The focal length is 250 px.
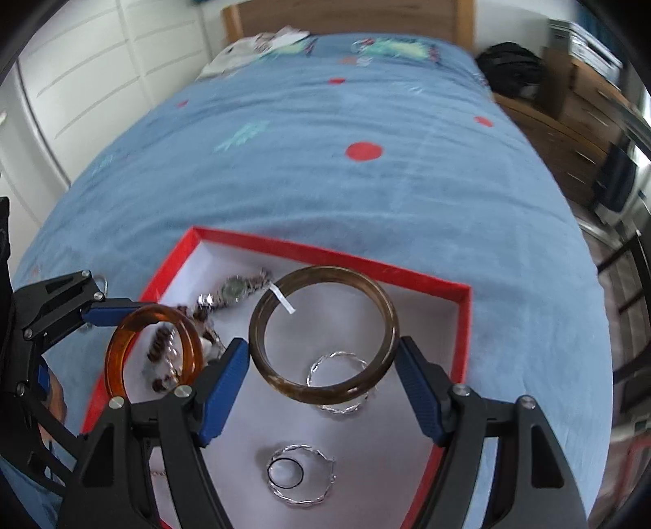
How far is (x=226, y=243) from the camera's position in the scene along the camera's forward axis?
7.04 inches

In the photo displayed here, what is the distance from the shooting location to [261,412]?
0.130 metres

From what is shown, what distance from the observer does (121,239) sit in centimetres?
23.1

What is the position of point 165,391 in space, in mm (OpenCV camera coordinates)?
(-112, 84, 139)

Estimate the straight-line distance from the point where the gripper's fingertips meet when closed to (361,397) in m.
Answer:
0.040

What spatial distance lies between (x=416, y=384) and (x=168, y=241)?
0.802 ft

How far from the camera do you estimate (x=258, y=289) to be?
0.587ft

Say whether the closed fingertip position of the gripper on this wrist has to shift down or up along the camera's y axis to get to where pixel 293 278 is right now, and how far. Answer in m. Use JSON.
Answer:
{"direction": "up", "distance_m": 0.034}

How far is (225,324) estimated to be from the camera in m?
0.166

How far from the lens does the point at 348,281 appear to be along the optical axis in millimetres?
133

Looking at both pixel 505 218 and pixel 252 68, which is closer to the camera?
pixel 505 218

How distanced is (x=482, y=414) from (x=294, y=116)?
436 mm

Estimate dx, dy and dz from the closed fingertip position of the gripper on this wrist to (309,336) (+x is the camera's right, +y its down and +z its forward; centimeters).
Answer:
(-0.9, 0.3, 2.5)

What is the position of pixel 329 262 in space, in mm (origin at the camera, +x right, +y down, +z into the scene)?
(5, -7, 150)

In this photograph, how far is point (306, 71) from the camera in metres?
0.575

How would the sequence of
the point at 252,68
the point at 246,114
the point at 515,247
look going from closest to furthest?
1. the point at 515,247
2. the point at 246,114
3. the point at 252,68

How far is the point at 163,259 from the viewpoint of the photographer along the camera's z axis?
20.4cm

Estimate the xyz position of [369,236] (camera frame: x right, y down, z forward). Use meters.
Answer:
(0.036, -0.029, 0.187)

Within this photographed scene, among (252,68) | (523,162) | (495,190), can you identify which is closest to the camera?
(495,190)

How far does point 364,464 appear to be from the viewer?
4.14 inches

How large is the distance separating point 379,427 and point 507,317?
0.112 meters

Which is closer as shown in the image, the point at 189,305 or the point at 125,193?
the point at 189,305

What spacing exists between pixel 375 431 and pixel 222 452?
9.3 centimetres

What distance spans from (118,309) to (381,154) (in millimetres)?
291

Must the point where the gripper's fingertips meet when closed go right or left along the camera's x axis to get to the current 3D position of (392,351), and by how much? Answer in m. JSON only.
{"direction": "right", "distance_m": 0.030}

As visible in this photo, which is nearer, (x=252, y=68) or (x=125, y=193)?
(x=125, y=193)

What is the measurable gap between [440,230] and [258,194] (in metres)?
0.174
